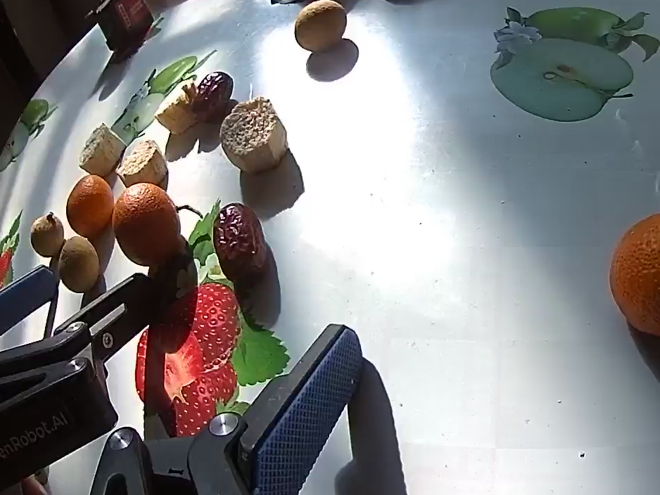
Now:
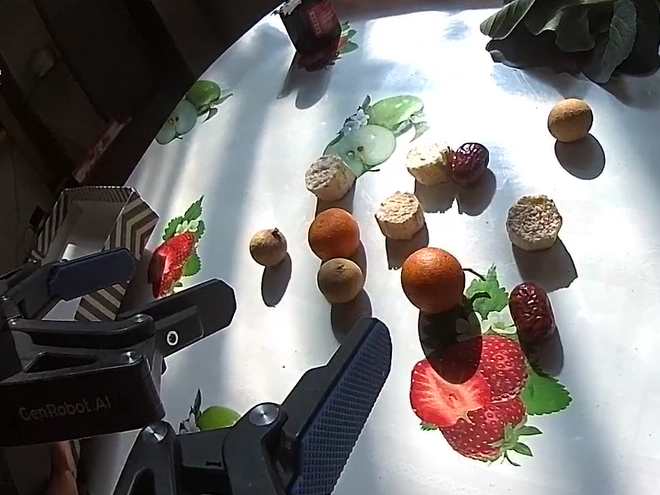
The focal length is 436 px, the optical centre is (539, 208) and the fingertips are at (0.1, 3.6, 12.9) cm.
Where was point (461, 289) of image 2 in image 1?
[174, 231]
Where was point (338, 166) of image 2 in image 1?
[103, 135]
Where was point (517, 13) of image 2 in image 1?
out of view
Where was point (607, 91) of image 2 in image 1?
out of view
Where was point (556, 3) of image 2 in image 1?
out of view
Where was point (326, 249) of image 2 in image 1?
[83, 224]
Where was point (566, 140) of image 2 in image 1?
[320, 50]
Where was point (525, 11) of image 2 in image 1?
out of view
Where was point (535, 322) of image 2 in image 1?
[230, 250]
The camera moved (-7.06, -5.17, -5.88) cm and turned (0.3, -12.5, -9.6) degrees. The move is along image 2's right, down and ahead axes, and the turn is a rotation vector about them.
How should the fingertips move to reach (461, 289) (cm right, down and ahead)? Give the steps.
Same point in image 1: (174, 231)
Lens distortion: too large to triangulate
Estimated depth ≈ 20.3 cm
Right of the camera = (x - centre x) × depth / focal length = (461 - 539) × 20.3 / 436 = -3.6 cm
Down from the camera = (y - centre y) × depth / focal length = (289 - 208) × 20.3 / 436 = 3.8 cm
From the fingertips = (right, down, depth) - fingertips = (-3.6, 3.8, 20.3) - (0.1, 3.6, 12.9) = (-3.7, 0.2, 7.4) cm
Between the fingers? no
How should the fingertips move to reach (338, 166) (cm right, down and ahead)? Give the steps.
Same point in image 1: (103, 135)
Lens distortion: too large to triangulate
Estimated depth ≈ 25.8 cm
Right of the camera ≈ -12.9 cm
Down from the camera ≈ -2.7 cm
From the fingertips = (right, down, depth) - fingertips = (-12.9, -2.7, 25.8) - (0.1, 3.6, 12.9) = (-13.0, -6.3, 12.9) cm
Between the fingers? no
